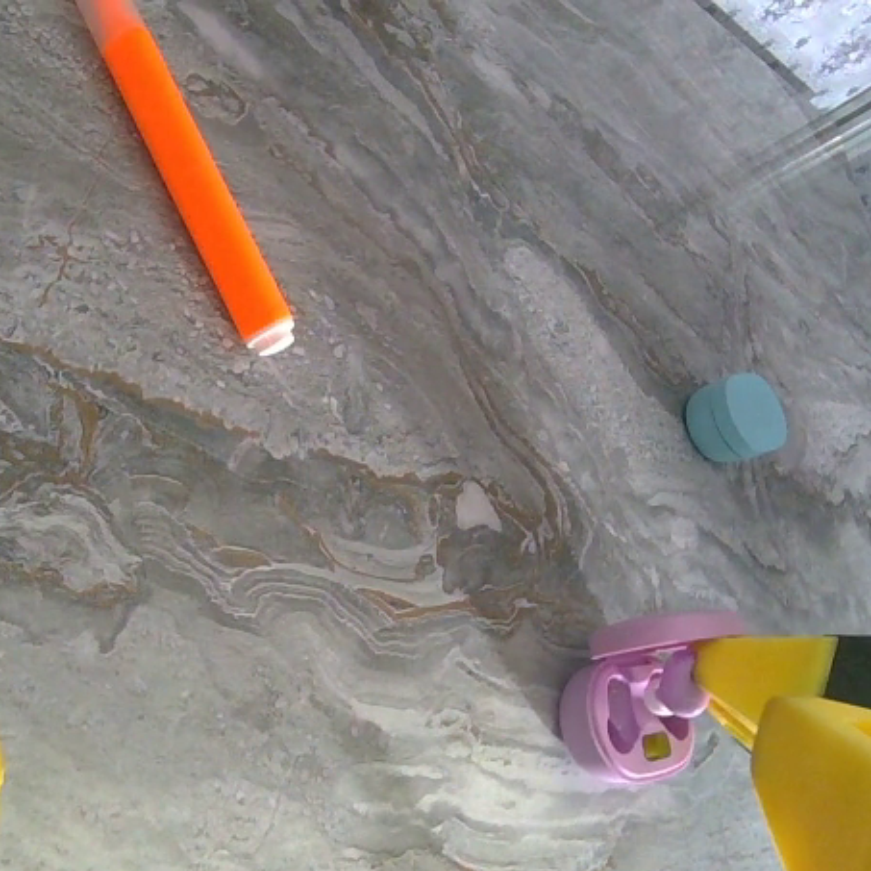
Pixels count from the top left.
Getting the TCP in line with the orange pen-like stick at (183, 158) takes 5 centimetres left and 6 centimetres up.
Moving straight along its axis, the tool tip reaches the level of the orange pen-like stick at (183, 158) after 16 centimetres.
